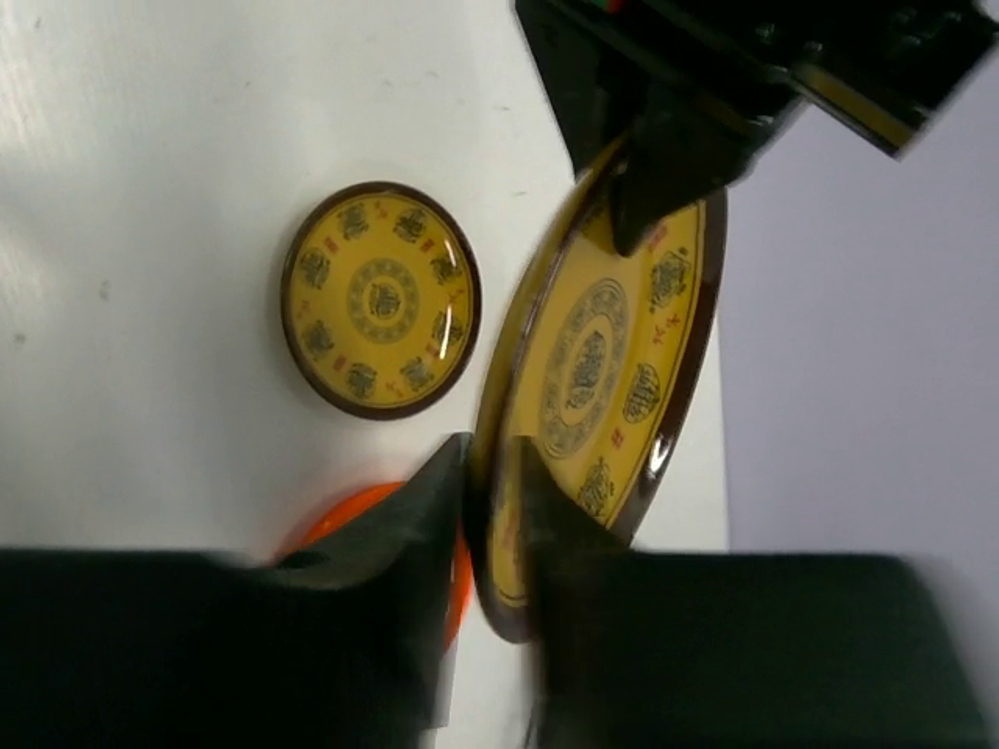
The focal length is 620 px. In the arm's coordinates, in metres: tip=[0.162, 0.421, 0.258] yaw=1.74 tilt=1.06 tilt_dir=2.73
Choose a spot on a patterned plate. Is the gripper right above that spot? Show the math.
Patterned plate: at (380, 284)
Where the gripper would land: (184, 386)
Error right in the picture ≈ 0.118 m
Error up in the picture ≈ 0.060 m
Picture right, in the arm's axes = (cos(yaw), sin(yaw)) = (cos(1.74), sin(1.74)) = (-0.168, 0.986)
Picture up, in the arm's axes = (-sin(yaw), cos(yaw)) = (-0.986, -0.168)
Move = error right × picture right + error up × picture up = 0.118 × (-0.168, 0.986) + 0.060 × (-0.986, -0.168) = (-0.079, 0.106) m
New position = tip + move = (0.162, 0.421) + (-0.079, 0.106) = (0.083, 0.527) m
Distance to move = √((-0.079)² + 0.106²) = 0.132 m
Lined up (within 0.02 m)? 0.132 ≥ 0.02, so no
